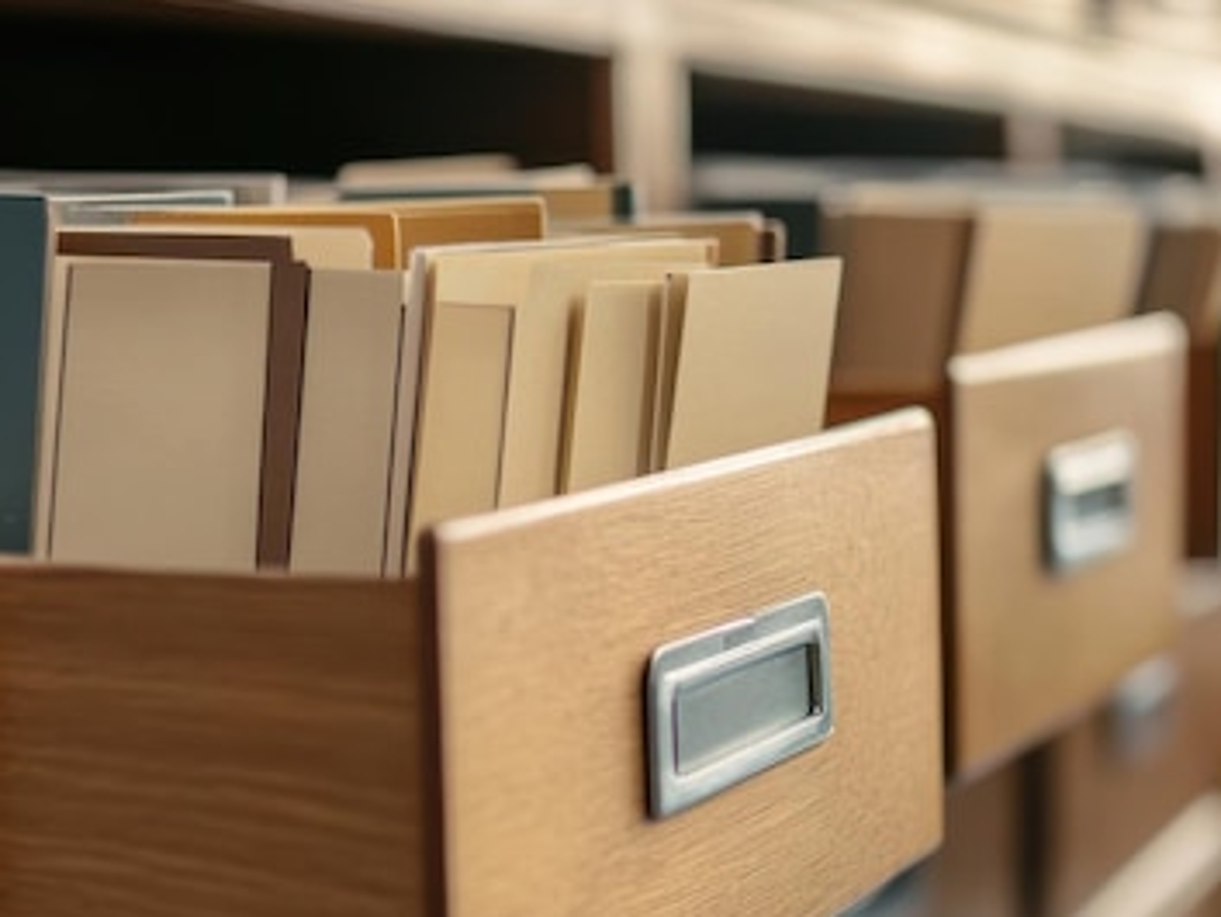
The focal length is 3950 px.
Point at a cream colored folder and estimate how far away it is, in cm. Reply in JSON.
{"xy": [157, 413], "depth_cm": 116.5}
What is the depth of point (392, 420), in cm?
116.2
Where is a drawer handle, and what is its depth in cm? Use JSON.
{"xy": [738, 700], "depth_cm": 118.7}
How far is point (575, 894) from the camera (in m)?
1.102
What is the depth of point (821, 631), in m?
1.246
